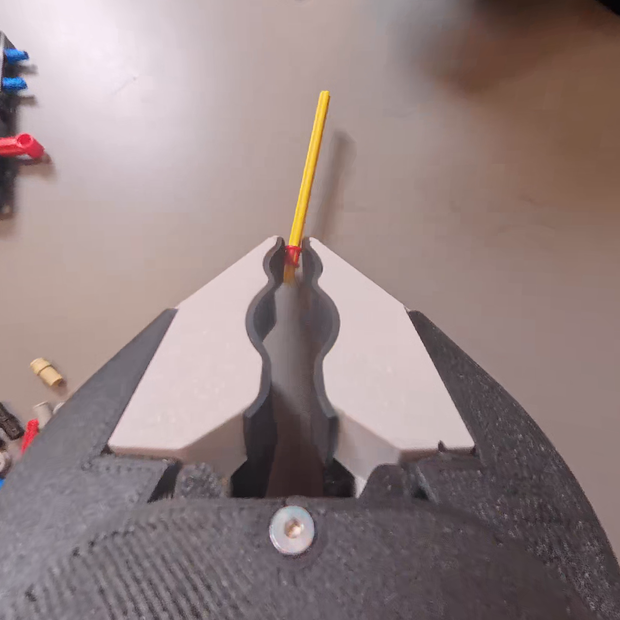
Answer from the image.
Q: i need the depth for the spot at (x=162, y=317)
A: 0.092 m.
Q: What depth would a depth sensor at the camera report for the long yellow axle at (x=309, y=169)?
A: 0.155 m.
Q: What is the depth value of the spot at (x=373, y=396)?
A: 0.076 m.
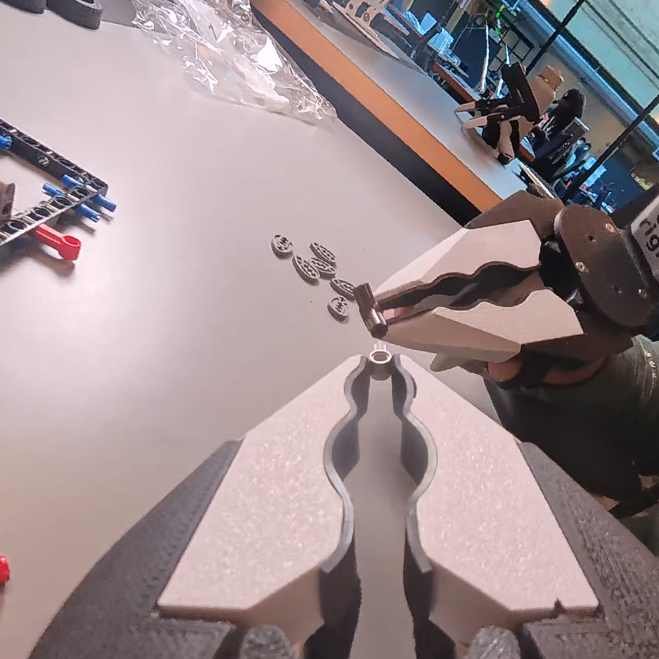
Q: i need the depth for the spot at (x=530, y=113)
A: 1.061 m.
Q: What depth would a depth sensor at the camera report for the small grey pin at (x=379, y=358)?
A: 0.144 m.
Q: What is the depth value of the spot at (x=127, y=585)?
A: 0.066 m.
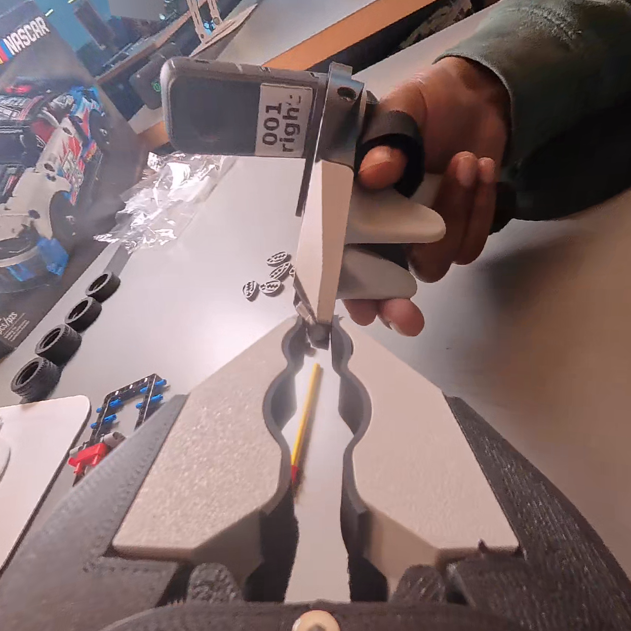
Q: i need the depth for the spot at (x=384, y=36)
A: 0.624 m.
Q: What depth would a depth sensor at the camera report for the spot at (x=518, y=306)?
A: 0.232 m.
Q: What is the depth value of the spot at (x=540, y=320)?
A: 0.220 m.
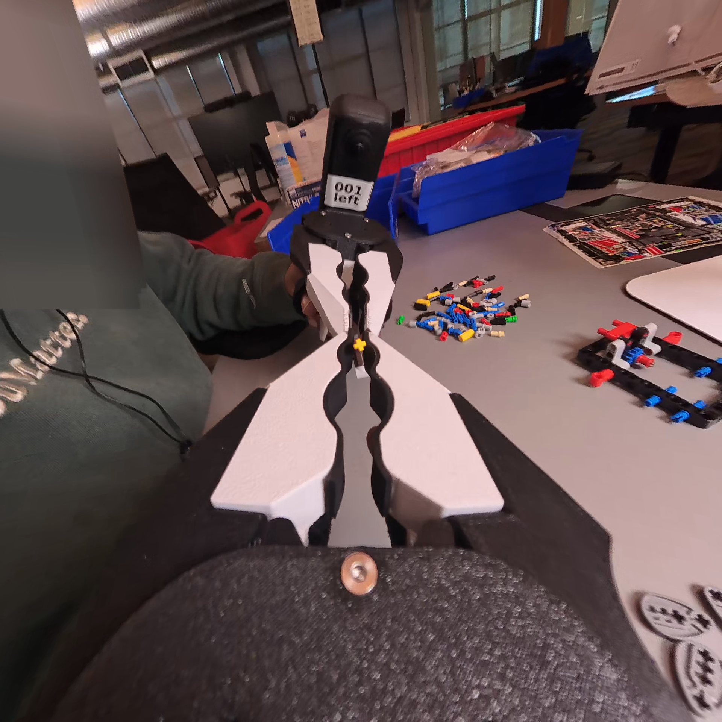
Q: i need the depth for the black frame assembly at (x=664, y=375)
A: 0.226 m.
Q: What depth would a depth sensor at the camera report for the printed instruction sheet at (x=640, y=230)?
A: 0.404 m.
Q: What is the depth value of the spot at (x=619, y=263)?
A: 0.356 m.
